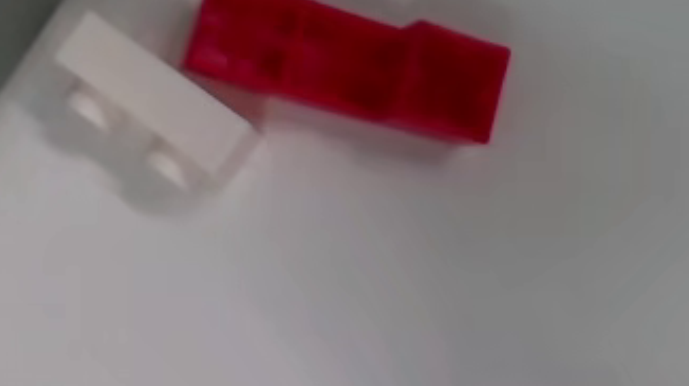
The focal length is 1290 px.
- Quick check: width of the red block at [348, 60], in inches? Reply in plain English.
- The estimated width of the red block at [348, 60] is 0.6 in.
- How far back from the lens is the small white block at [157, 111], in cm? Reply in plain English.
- The small white block at [157, 111] is at a depth of 19.1 cm.
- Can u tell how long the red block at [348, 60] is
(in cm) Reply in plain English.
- The longest side of the red block at [348, 60] is approximately 4.7 cm.
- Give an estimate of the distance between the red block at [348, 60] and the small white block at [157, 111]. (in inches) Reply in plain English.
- Straight-line distance, the red block at [348, 60] to the small white block at [157, 111]: 1.2 in.
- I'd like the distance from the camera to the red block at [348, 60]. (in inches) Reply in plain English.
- Along the camera's viewing axis, the red block at [348, 60] is 7.8 in out.
